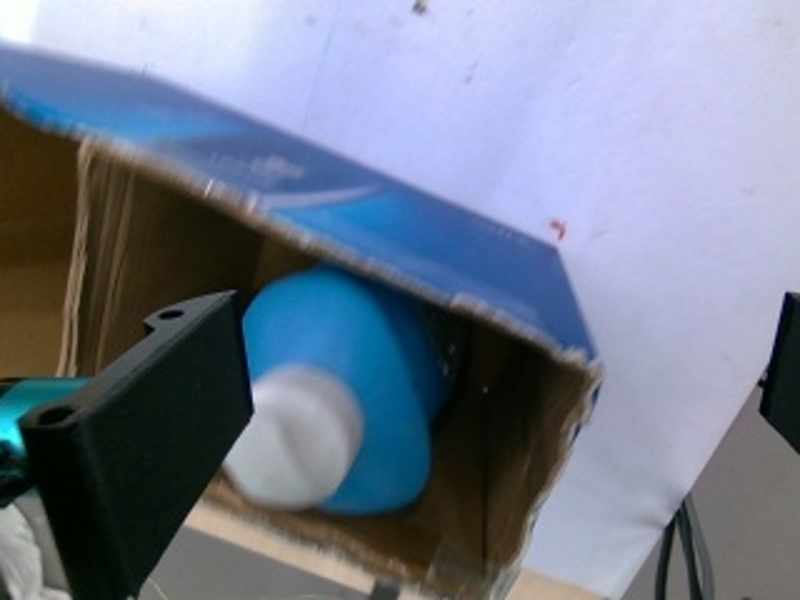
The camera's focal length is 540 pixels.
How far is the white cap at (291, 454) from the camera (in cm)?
13.3
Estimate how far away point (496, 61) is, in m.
0.281
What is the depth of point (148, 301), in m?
0.197
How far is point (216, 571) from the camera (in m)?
0.470
